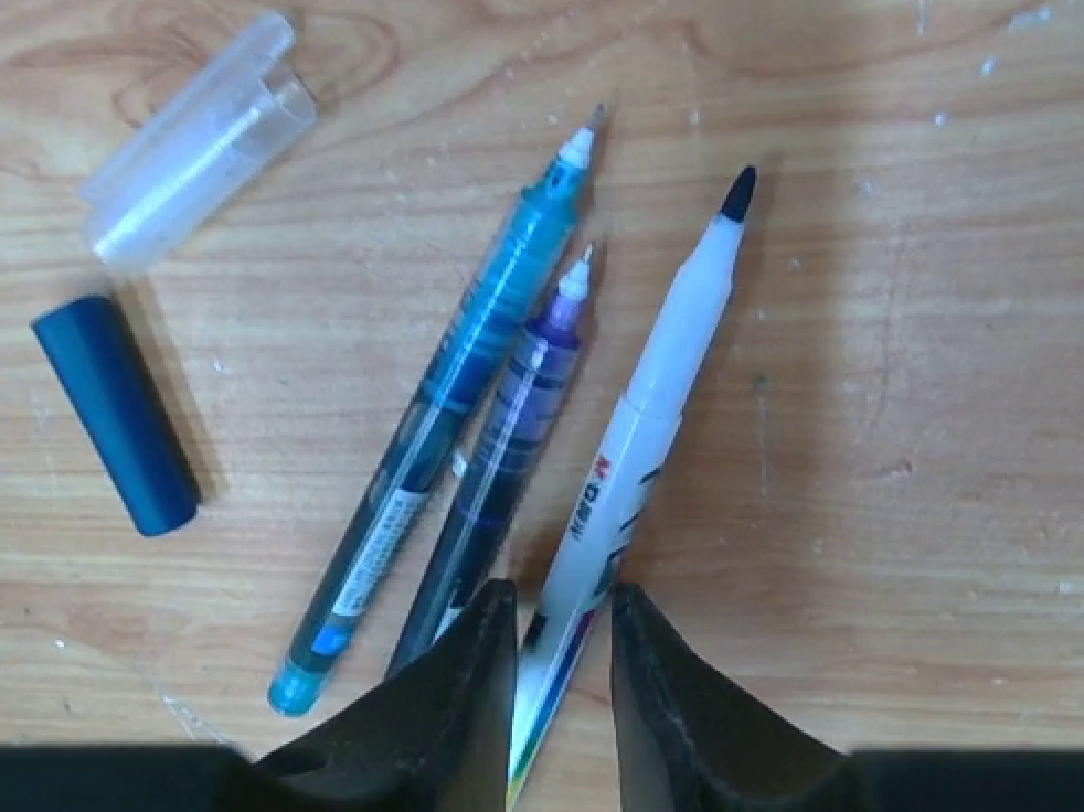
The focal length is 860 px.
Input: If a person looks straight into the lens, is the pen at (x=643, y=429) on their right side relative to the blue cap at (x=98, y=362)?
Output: No
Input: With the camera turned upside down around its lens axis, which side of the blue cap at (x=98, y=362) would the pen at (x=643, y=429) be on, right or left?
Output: Left
